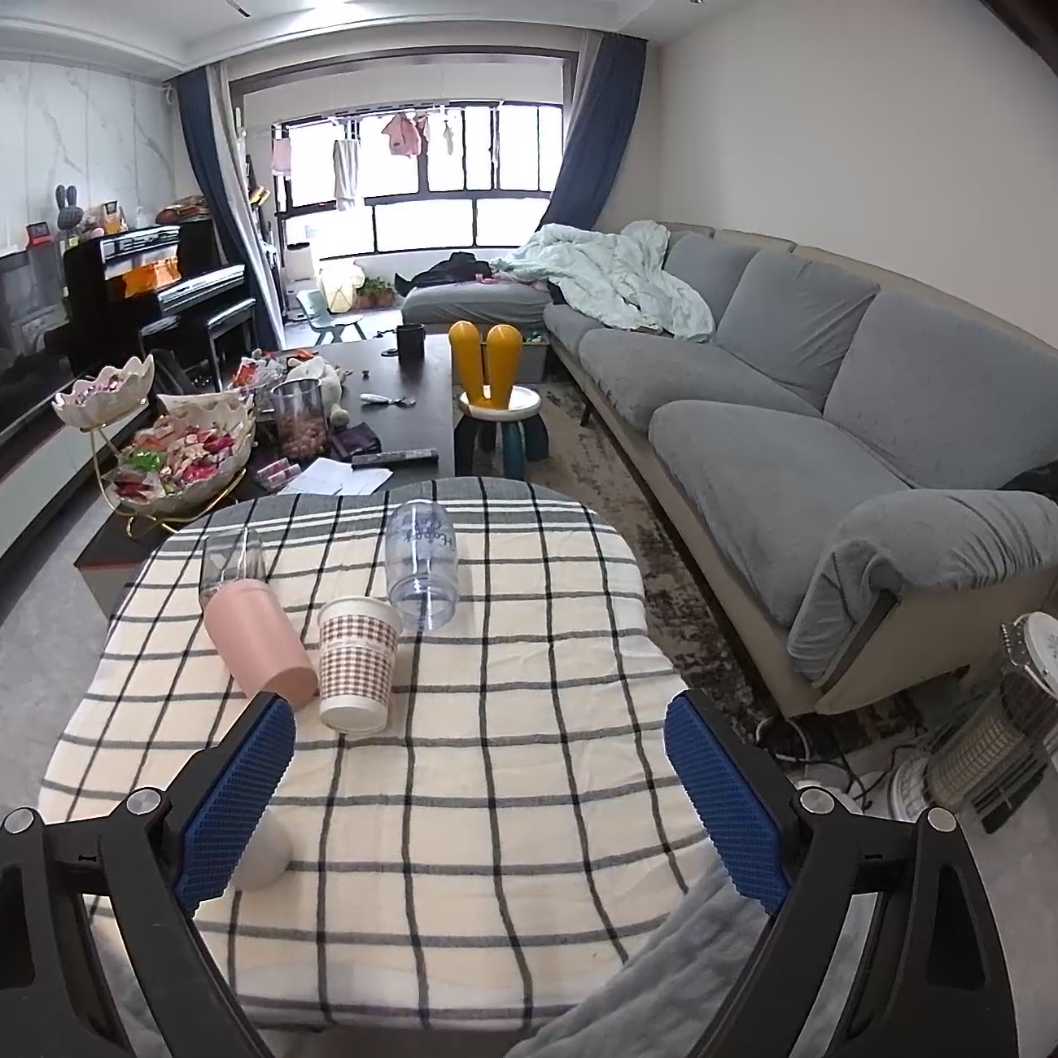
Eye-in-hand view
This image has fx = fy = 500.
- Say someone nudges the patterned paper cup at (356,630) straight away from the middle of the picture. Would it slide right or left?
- Left.
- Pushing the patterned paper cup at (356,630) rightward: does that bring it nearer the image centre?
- Yes.
